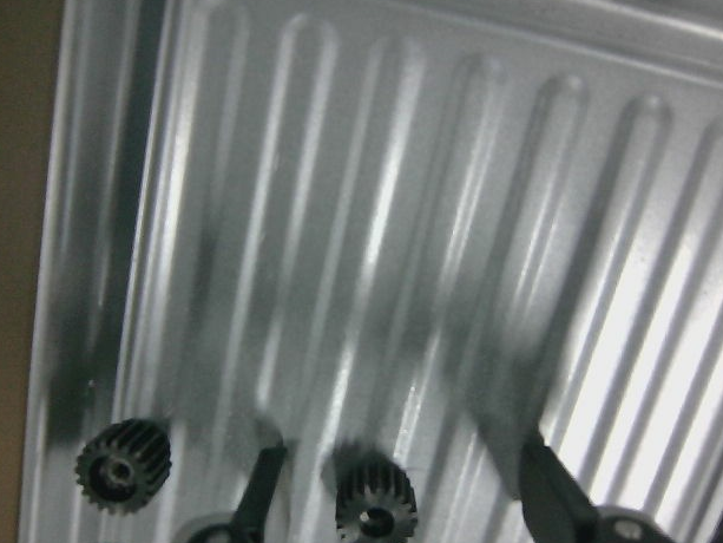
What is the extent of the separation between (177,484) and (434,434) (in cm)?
7.2

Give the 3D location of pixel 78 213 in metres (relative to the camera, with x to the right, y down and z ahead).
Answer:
(-0.070, -0.014, 0.135)

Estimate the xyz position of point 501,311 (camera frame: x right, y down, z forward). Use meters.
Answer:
(0.036, 0.010, 0.140)

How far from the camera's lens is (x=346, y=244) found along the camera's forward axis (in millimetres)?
136

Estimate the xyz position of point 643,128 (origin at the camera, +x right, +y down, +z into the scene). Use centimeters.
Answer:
(6.6, -3.4, 12.9)

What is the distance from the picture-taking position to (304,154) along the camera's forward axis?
13.2cm

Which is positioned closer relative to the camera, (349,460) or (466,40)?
(466,40)

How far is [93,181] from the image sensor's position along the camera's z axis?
13.3 cm

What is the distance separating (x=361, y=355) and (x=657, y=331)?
0.076m

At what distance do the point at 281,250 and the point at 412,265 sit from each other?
0.033 m

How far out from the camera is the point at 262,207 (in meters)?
0.135

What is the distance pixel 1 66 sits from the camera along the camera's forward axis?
130mm

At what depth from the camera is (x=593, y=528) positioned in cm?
11.2

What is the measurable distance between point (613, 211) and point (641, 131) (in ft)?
0.064

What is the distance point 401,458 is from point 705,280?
0.091 m

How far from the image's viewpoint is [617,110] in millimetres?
128

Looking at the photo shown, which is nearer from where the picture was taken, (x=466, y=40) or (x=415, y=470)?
(x=466, y=40)

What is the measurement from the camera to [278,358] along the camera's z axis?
14.3cm

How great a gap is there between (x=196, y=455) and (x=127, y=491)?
19 millimetres

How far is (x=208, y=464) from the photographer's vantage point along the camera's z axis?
0.150m
